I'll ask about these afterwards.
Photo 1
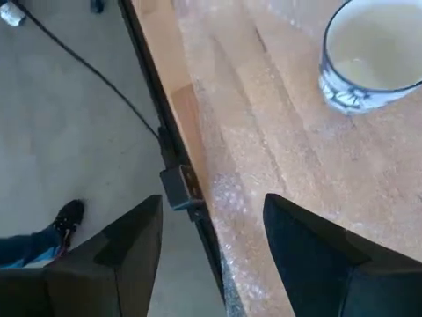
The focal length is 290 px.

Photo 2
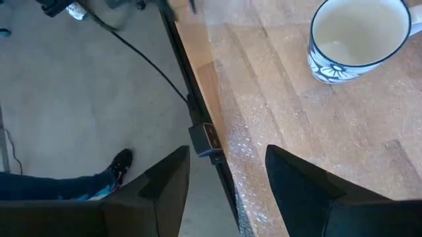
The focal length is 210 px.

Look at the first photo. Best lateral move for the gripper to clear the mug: left.
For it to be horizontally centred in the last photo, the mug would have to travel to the left.
